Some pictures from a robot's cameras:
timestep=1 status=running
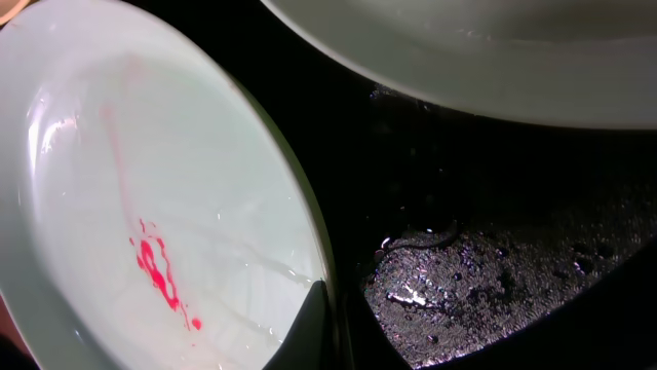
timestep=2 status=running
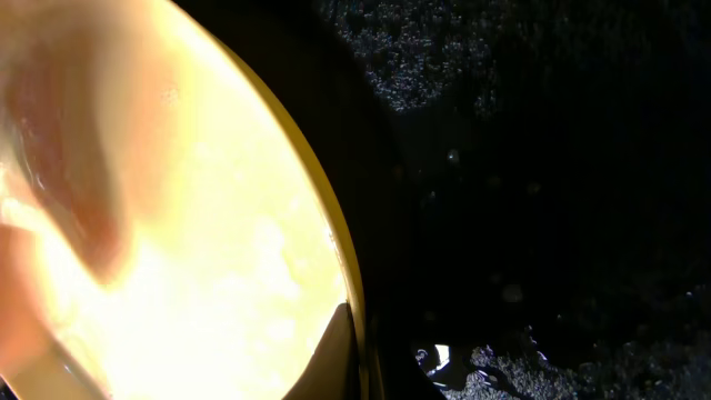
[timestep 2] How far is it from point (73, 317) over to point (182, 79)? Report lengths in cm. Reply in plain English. Approximately 12.4 cm.
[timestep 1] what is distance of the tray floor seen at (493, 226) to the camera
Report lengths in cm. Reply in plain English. It's roughly 9.0 cm from the lens.
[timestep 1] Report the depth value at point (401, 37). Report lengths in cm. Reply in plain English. It's about 7.8 cm away.
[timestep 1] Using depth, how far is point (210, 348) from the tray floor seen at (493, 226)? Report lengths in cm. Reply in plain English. About 11.7 cm.
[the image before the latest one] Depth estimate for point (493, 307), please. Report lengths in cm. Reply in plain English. About 9.7 cm from the camera.
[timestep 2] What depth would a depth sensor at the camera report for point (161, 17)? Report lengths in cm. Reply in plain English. 9.5 cm.
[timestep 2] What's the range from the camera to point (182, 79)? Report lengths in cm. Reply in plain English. Roughly 9.7 cm.
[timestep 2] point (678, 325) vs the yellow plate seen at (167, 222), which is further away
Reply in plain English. Looks like the yellow plate seen at (167, 222).
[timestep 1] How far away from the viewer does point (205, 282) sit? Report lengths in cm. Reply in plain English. Maybe 12.6 cm.
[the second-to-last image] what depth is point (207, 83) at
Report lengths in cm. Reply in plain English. It's 10.1 cm away.
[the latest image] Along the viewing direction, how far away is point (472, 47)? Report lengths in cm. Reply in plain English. It's roughly 7.0 cm from the lens.
